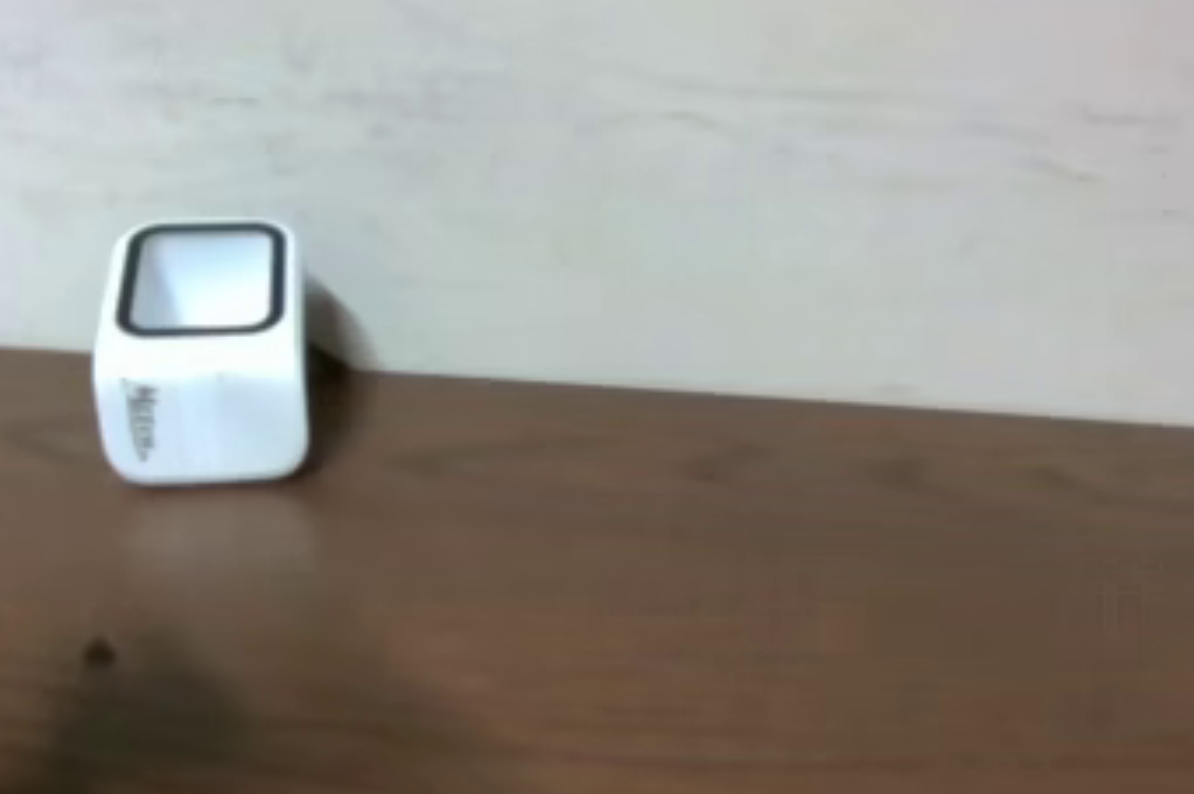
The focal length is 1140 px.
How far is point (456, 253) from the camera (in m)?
0.578
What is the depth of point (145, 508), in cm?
48.7
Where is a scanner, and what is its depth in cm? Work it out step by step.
Location: (208, 348)
Edge pixels: (92, 353), (306, 353)
Size in the image = 306 - 92 = 214 px
Real size ≈ 8.8 cm
Depth = focal length · real size / size in the image = 1140 · 8.8 / 214 = 46.9 cm
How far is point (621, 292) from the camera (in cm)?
57.8
